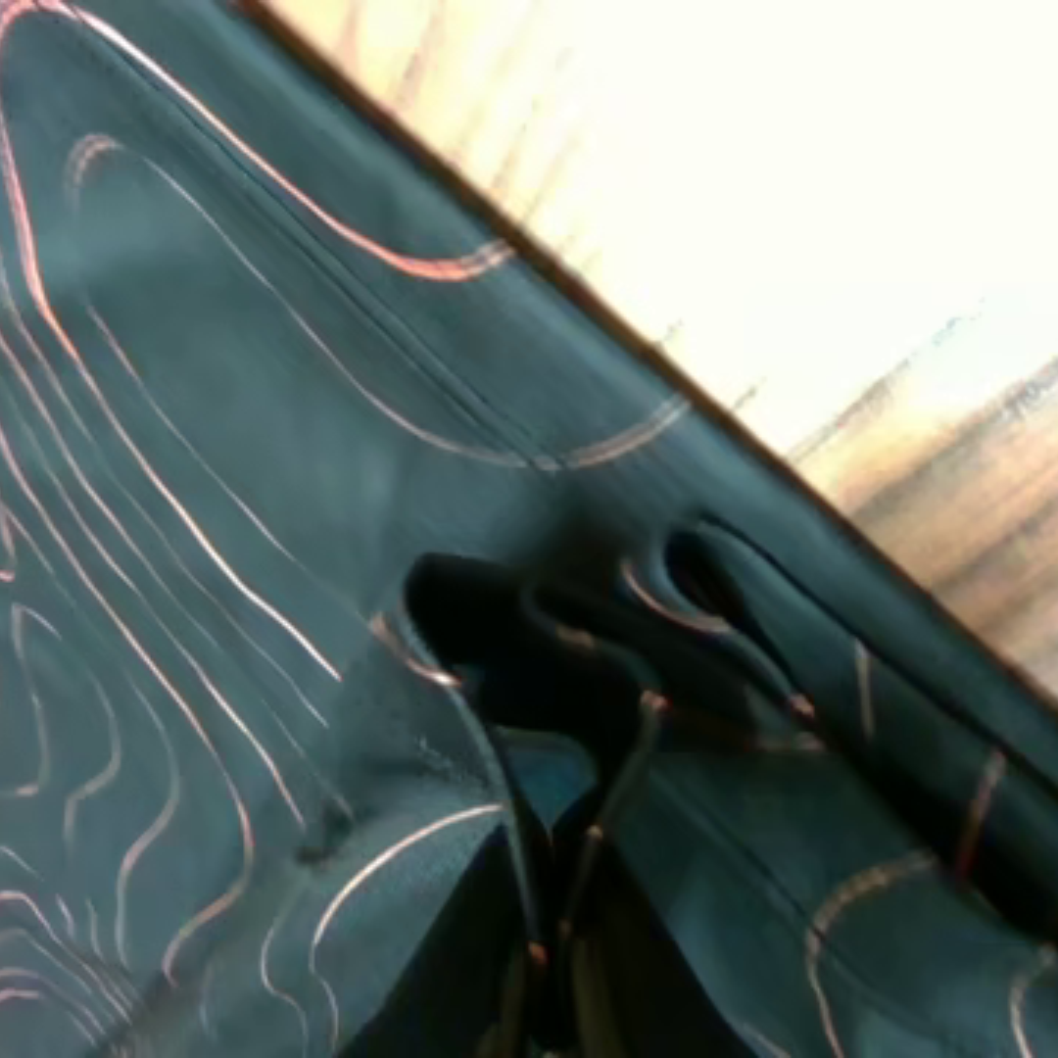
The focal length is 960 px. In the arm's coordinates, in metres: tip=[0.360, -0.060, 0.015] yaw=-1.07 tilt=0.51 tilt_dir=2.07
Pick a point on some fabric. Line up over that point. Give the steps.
Fabric: at (374, 718)
Going straight down, the gripper lands at: (644, 746)
Error right in the picture ≈ -0.043 m
Error up in the picture ≈ -0.013 m (measured parallel to the ground, though from here the point appears above the landing spot)
Picture right, in the arm's axes = (cos(yaw), sin(yaw)) = (cos(-1.07), sin(-1.07)) = (0.480, -0.877)
Picture up, in the arm's axes = (-sin(yaw), cos(yaw)) = (0.877, 0.480)
Move = error right × picture right + error up × picture up = -0.043 × (0.480, -0.877) + (-0.013) × (0.877, 0.480) = (-0.032, 0.031) m
Goal = tip + move = (0.360, -0.060) + (-0.032, 0.031) = (0.328, -0.029) m
Length of the move = √((-0.032)² + 0.031²) = 0.045 m
Lined up before the move (within 0.02 m)? 0.045 ≥ 0.02, so no
